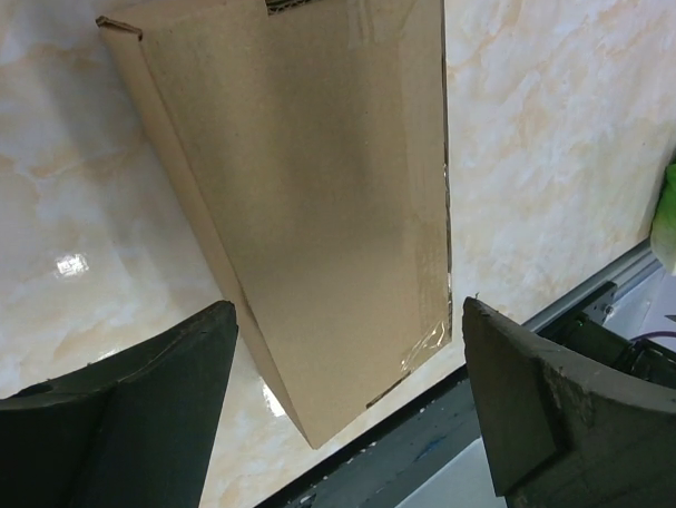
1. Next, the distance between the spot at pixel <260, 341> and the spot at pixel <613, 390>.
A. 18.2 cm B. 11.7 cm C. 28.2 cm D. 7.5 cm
B
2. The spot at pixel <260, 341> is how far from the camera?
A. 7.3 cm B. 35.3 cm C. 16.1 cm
C
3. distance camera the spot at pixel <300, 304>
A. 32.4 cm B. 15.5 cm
B
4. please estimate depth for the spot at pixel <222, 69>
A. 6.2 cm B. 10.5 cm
B
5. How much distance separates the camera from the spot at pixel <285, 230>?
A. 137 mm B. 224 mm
A
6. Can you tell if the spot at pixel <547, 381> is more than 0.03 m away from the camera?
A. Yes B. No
A
